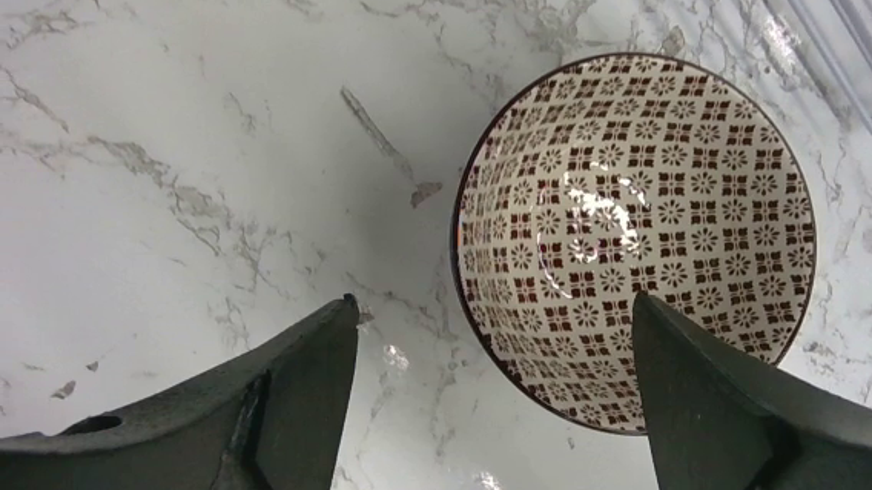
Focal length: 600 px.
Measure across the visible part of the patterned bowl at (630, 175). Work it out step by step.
Actual size ≈ 11.5 cm
Edges: (468, 320), (789, 152)
Size in the image = √((789 - 468)² + (320 - 152)²) = 362 px
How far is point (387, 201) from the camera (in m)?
0.263
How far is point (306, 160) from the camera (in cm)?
26.0
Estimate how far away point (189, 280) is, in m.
0.256
